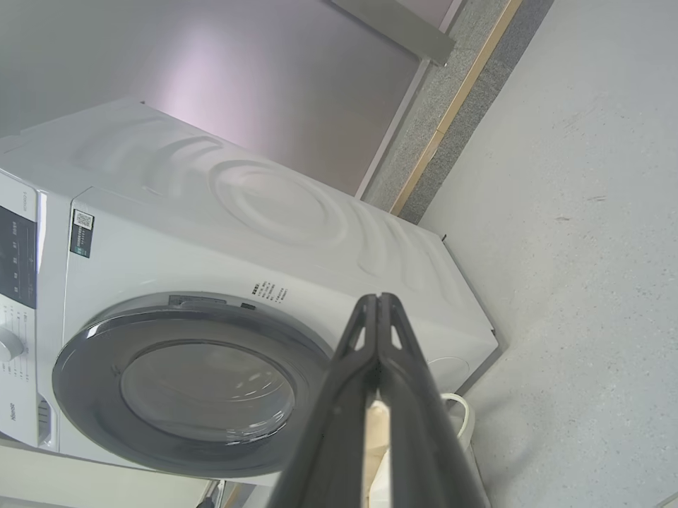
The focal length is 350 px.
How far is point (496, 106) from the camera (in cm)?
101.0
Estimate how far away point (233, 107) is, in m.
1.182
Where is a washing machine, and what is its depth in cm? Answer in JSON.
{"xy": [179, 263], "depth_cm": 47.2}
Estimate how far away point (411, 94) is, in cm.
122.4
